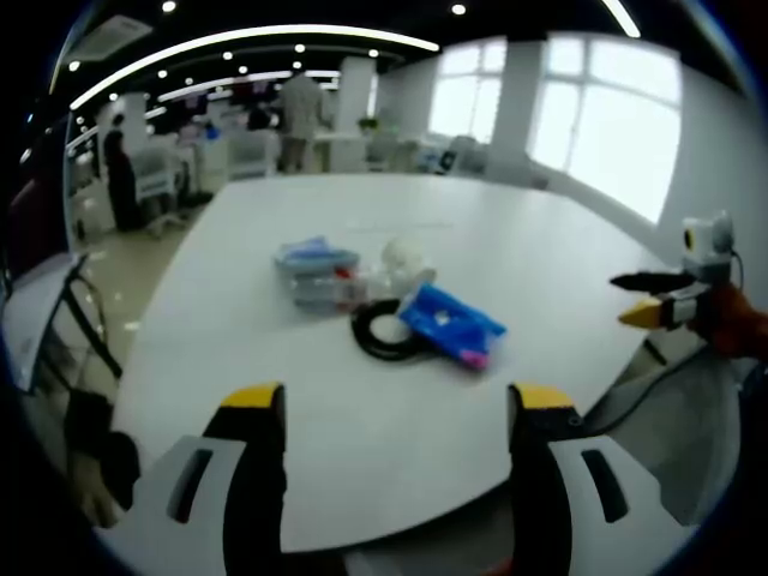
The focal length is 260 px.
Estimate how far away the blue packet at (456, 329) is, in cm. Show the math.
Actual size ≈ 12.9 cm
Edges: (404, 300), (490, 348)
Size in the image = √((490 - 404)² + (348 - 300)²) = 98 px
Depth = focal length · actual size / size in the image = 260 · 12.9 / 98 = 34.2 cm
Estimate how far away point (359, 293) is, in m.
0.361
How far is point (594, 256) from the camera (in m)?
0.715
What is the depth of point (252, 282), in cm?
38.6
